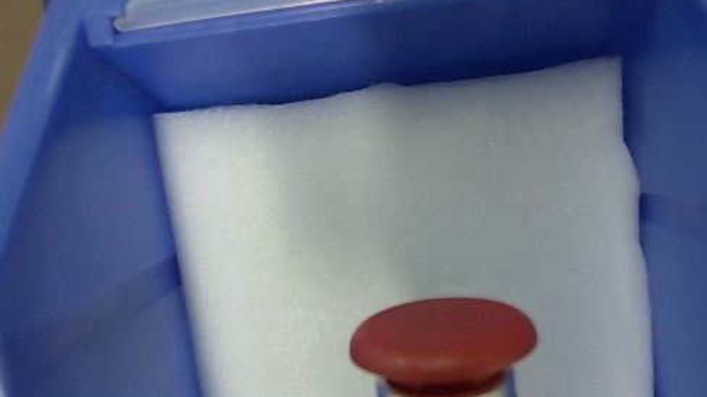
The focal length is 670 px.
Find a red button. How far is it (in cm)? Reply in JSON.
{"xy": [435, 348], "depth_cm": 14.0}
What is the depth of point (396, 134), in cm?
24.6
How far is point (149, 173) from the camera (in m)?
0.234
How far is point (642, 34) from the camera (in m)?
0.223
